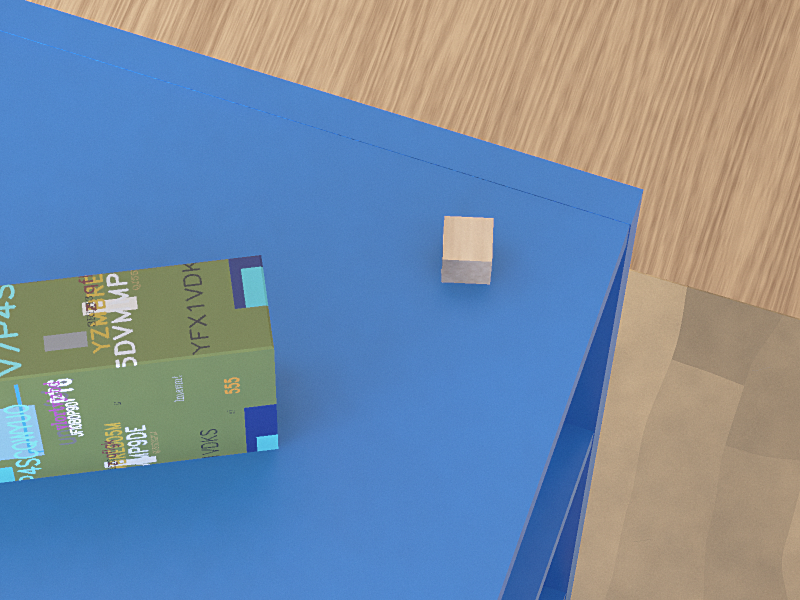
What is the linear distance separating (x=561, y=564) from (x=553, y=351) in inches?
14.21

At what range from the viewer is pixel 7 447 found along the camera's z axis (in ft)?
3.77

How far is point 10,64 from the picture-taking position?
49.64 inches

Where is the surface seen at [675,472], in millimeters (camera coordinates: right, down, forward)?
(161, 101, 1842)

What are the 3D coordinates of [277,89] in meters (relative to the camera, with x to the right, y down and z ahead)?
(-0.049, -0.084, 1.257)

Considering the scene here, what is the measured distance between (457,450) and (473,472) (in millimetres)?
11

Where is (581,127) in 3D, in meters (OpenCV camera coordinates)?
(0.153, -0.146, 2.660)

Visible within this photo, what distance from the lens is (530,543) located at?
1.38 metres

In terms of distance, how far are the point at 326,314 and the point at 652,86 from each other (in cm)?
149.9

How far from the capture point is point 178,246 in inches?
48.22

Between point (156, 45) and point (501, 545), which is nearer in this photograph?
point (501, 545)

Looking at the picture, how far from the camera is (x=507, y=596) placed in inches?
53.93

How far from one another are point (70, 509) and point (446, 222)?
0.18 m

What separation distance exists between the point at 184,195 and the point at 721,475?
68.0cm

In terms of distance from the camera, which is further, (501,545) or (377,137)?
(377,137)

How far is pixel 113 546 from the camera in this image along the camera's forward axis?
116.7cm

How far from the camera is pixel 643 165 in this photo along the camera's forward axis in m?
2.64

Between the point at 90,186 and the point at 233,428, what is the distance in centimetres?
13.2

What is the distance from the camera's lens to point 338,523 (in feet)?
3.85

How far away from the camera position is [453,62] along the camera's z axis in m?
2.69

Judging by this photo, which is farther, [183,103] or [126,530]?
[183,103]
